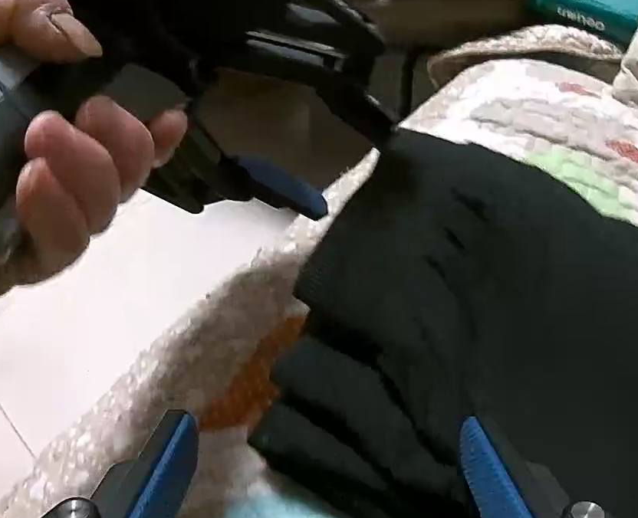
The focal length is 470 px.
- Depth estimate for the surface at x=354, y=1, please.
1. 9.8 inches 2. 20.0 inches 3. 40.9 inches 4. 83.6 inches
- 2. 20.0 inches
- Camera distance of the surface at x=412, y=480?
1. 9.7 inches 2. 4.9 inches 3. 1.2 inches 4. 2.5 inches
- 2. 4.9 inches
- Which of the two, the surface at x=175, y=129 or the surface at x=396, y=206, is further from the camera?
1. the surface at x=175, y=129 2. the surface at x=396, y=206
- 2. the surface at x=396, y=206
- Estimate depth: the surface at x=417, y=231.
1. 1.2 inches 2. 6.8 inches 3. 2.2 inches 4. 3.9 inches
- 2. 6.8 inches
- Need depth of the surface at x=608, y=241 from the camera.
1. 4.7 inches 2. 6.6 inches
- 2. 6.6 inches
